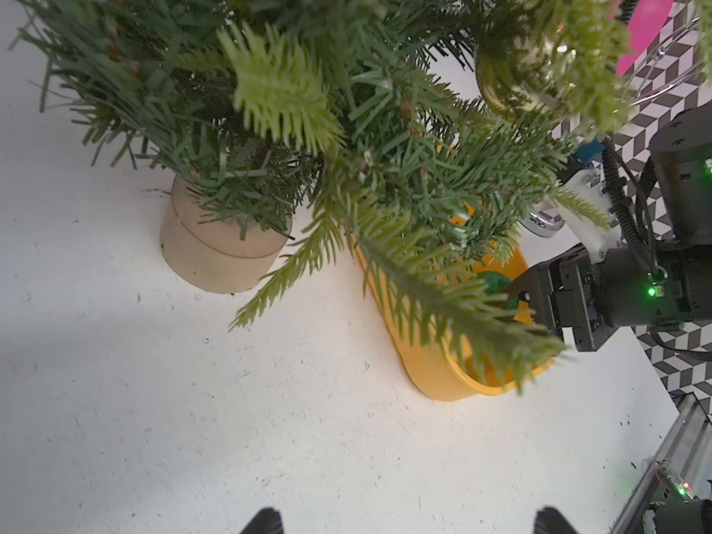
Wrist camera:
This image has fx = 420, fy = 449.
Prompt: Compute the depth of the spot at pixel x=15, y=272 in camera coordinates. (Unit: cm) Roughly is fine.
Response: About 25 cm from the camera.

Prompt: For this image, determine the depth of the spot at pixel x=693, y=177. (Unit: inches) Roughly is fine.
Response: 9 in from the camera.

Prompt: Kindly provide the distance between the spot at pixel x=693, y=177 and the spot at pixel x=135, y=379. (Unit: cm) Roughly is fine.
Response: Estimated: 34 cm.

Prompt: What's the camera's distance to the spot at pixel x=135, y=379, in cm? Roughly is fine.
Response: It's roughly 26 cm from the lens.

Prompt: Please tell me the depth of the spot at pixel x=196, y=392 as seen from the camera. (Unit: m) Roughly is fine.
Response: Approximately 0.27 m.

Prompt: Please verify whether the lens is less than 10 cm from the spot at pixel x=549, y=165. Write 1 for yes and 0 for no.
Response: 0

